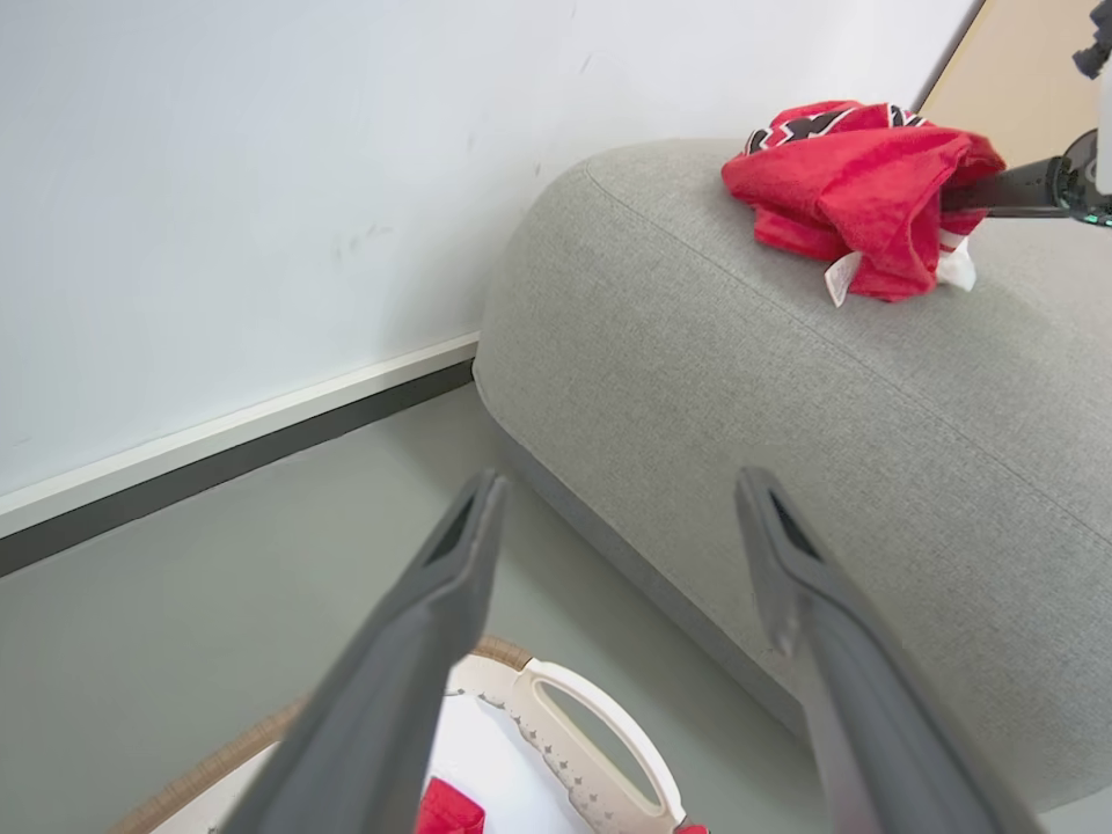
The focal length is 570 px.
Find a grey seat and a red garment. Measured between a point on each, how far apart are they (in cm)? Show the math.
Grey seat: at (979, 424), depth: about 31.5 cm
Red garment: at (840, 192), depth: about 32.6 cm
Gap across the image: about 15.5 cm
Depth gap = 32.6 - 31.5 = 1.1 cm
Distance = sqrt(gap across the image^2 + depth gap^2) = sqrt(15.5^2 + 1.1^2) = 15.5 cm
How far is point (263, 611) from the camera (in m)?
0.435
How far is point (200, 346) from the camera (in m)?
0.408
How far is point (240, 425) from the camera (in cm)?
46.7
